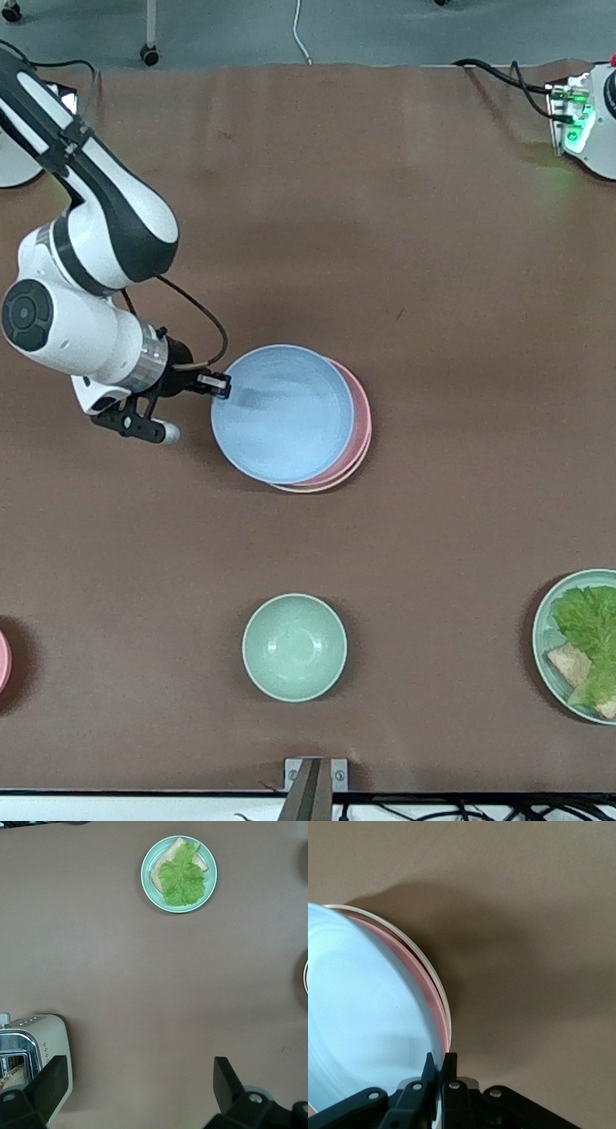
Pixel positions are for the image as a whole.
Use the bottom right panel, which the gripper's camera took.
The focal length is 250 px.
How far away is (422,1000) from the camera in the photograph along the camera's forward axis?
14.6cm

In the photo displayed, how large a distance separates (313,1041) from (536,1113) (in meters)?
0.21

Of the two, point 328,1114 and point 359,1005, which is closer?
point 328,1114

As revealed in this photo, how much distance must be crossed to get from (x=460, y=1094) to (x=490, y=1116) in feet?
0.05

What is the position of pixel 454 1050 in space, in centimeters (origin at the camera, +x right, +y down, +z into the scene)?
(-0.7, 6.8, 22.5)

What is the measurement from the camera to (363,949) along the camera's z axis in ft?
0.58

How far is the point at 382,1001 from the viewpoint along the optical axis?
191mm

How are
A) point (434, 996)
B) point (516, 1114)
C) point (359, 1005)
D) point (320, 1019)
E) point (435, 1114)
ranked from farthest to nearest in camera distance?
point (320, 1019) → point (359, 1005) → point (434, 996) → point (435, 1114) → point (516, 1114)

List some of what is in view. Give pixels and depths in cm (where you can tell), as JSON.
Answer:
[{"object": "pale pink plate", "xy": [423, 983]}, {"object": "light blue plate", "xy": [335, 1007], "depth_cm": 21.1}]

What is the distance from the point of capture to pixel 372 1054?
211 millimetres

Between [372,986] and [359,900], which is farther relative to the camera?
[359,900]

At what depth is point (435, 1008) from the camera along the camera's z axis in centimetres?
17.6

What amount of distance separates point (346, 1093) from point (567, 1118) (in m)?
0.20

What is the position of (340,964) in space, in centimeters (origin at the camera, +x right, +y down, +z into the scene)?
(-9.6, -0.8, 19.4)

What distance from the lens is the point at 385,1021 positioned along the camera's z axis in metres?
0.20

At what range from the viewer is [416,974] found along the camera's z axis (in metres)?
0.17

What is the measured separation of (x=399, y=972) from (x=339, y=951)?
7.6cm

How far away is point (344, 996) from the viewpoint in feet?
0.67
